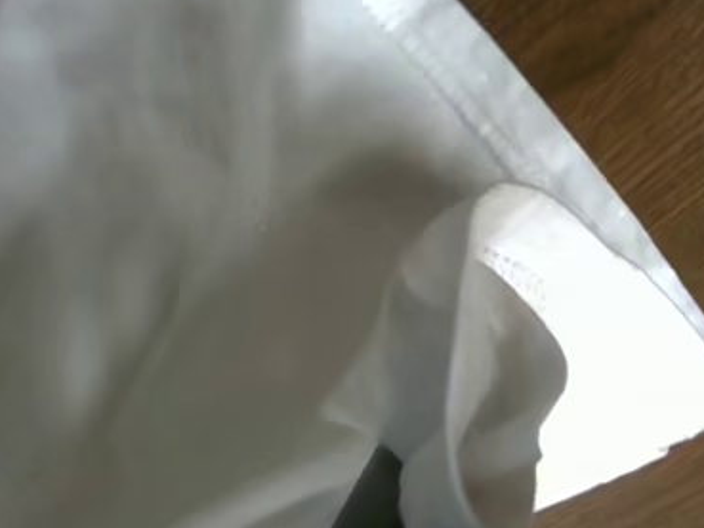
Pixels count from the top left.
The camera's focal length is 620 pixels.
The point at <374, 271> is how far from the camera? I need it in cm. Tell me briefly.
Looking through the camera, the point at <374, 271> is about 18.9 centimeters away.

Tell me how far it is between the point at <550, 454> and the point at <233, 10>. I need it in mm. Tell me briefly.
The straight-line distance between the point at <550, 454> and the point at <233, 10> is 165 millimeters.

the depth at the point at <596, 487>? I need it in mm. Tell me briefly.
The distance between the lens and the point at <596, 487> is 179 millimeters.

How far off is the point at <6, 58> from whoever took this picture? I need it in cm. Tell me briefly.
Seen from the camera, the point at <6, 58> lies at a depth of 23.8 centimeters.

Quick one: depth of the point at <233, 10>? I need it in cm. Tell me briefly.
The point at <233, 10> has a depth from the camera of 19.0 centimeters.

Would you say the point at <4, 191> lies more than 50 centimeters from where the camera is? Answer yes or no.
No

